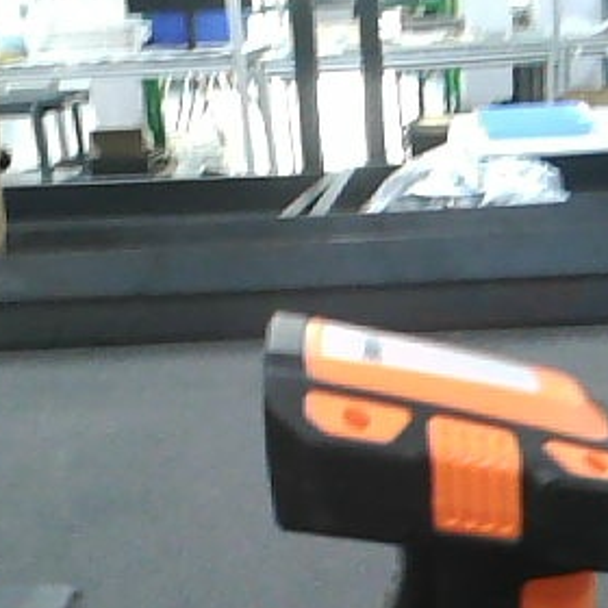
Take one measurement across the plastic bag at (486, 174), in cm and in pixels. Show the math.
Physical span ≈ 26.7 cm
Endpoints: (386, 180), (559, 171)
Span in the image = √((559 − 386)² + (180 − 171)²) = 173 px
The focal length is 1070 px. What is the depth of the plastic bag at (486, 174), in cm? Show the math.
Depth = focal length × physical span ÷ span in the image = 1070 × 26.7 ÷ 173 = 165.1 cm
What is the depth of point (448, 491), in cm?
24.3
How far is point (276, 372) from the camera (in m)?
0.25
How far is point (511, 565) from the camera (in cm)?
26.6
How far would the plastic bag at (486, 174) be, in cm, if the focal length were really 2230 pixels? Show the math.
Depth = focal length × physical span ÷ span in the image = 2230 × 26.7 ÷ 173 = 344.2 cm
